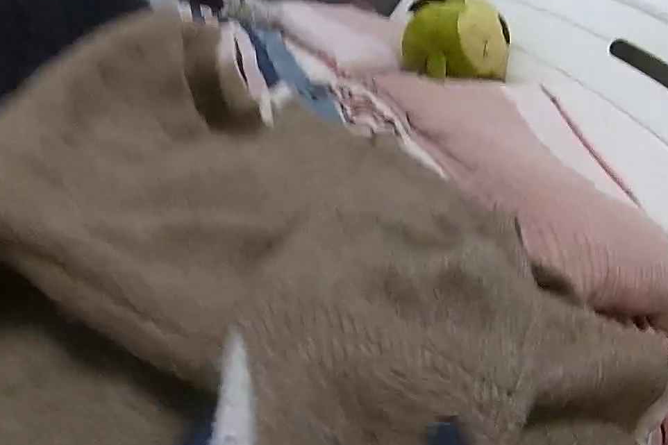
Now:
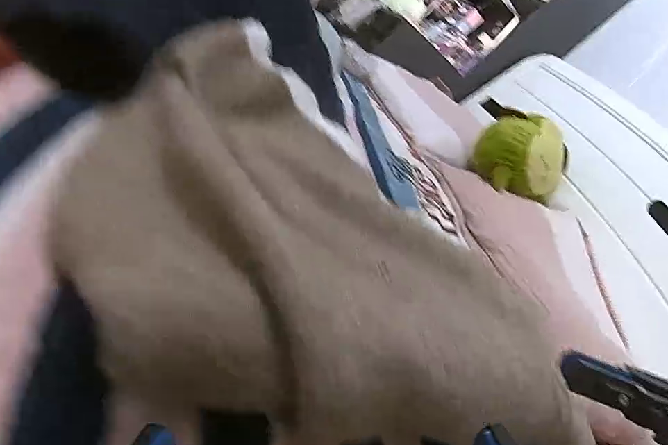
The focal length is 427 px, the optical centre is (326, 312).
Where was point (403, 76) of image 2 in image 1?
[316, 9]
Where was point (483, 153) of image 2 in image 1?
[412, 49]
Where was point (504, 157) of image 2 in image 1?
[435, 46]
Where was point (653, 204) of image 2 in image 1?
[613, 44]
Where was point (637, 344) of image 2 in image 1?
[647, 196]
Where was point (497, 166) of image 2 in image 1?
[430, 56]
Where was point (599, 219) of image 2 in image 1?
[563, 78]
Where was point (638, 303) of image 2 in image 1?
[633, 151]
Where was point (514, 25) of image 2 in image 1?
out of view
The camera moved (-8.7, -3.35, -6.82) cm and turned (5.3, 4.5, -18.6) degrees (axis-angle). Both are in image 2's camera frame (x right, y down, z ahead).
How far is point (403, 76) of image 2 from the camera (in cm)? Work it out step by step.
In image 1: (316, 9)
Lens distortion: too large to triangulate
Depth ≈ 121.3 cm
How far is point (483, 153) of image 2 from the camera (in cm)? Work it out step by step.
In image 1: (412, 49)
Lens distortion: too large to triangulate
Depth ≈ 85.1 cm
